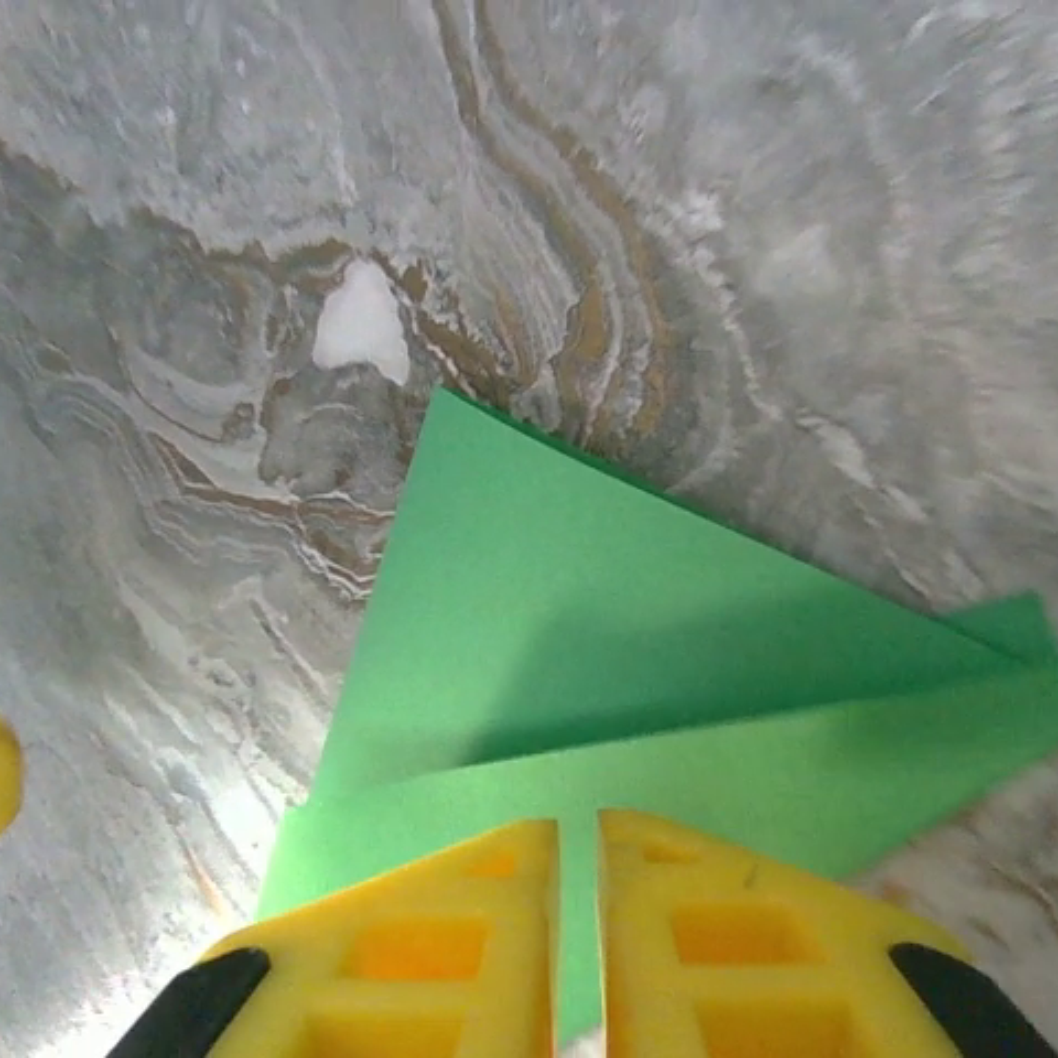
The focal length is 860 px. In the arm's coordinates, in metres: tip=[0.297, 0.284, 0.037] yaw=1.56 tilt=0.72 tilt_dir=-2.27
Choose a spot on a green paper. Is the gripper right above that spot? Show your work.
Green paper: pixel (823, 787)
Spot straight below the gripper: (632, 824)
Gap right in the picture ≈ 0.023 m
Gap up in the picture ≈ 0.007 m
Picture right, in the arm's axes = (cos(yaw), sin(yaw)) = (cos(1.56), sin(1.56)) = (0.011, 1.000)
Picture up, in the arm's axes = (-sin(yaw), cos(yaw)) = (-1.000, 0.011)
Move = gap right × picture right + gap up × picture up = 0.023 × (0.011, 1.000) + 0.007 × (-1.000, 0.011) = (-0.007, 0.023) m
Target = tip + move = (0.297, 0.284) + (-0.007, 0.023) = (0.290, 0.307) m
Distance to move = √((-0.007)² + 0.023²) = 0.024 m
Lined up (within 0.02 m)? 0.024 ≥ 0.02, so no
